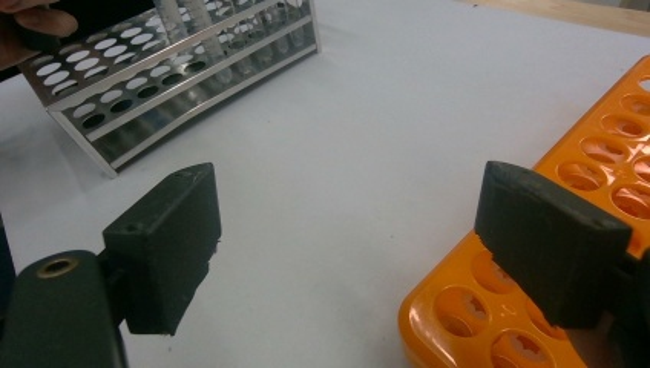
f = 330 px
Please report the distance between the lens and the point at (276, 45). I need it in centimetres.
Answer: ~32.9 centimetres
Work out how far the point at (362, 344) is from the camera's viewpoint. I need it in centimetres.
Answer: ~16.2 centimetres
Is the point at (261, 325) located more distant from the camera compared to the point at (528, 325)? Return a boolean.
Answer: true
How far back from the lens is the point at (348, 204) in centimetres?
Answer: ~22.1 centimetres
What distance is the point at (187, 204) from the camera at in centimetres?
Answer: ~7.8 centimetres
